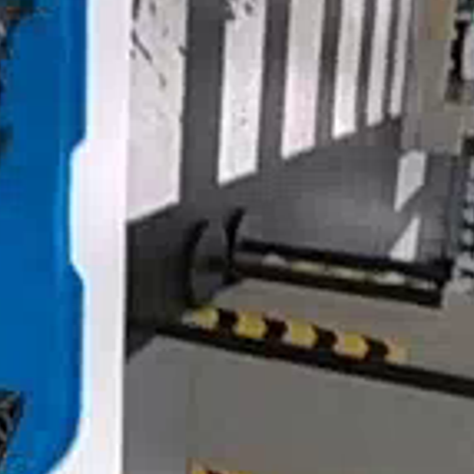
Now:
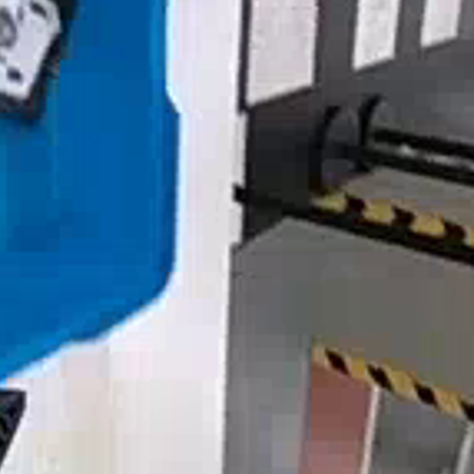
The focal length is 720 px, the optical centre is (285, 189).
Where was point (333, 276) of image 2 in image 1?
[209, 392]
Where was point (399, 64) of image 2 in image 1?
[261, 177]
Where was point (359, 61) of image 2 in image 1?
[224, 176]
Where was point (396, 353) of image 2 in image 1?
[277, 469]
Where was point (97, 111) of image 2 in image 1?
[3, 284]
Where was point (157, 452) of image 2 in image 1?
out of view
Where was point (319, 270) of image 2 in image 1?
[195, 387]
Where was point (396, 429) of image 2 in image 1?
out of view
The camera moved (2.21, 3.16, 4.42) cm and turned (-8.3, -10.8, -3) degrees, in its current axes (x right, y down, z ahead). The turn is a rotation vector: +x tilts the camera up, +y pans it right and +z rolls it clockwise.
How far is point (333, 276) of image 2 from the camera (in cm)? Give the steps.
Same point in image 1: (209, 392)
Lens distortion: small
Corrected for the turn = (209, 392) rotated by (8.3, 10.8, 3) degrees = (338, 282)
Parallax in y = 282 - 276 = 6 px, too small to triangulate
Estimated depth ≈ 278.4 cm
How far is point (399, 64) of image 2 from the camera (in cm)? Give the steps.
Same point in image 1: (261, 177)
Lens distortion: small
Corrected for the turn = (261, 177) rotated by (8.3, 10.8, 3) degrees = (402, 73)
Parallax in y = 73 - 64 = 9 px, too small to triangulate
Estimated depth ≈ 310.7 cm
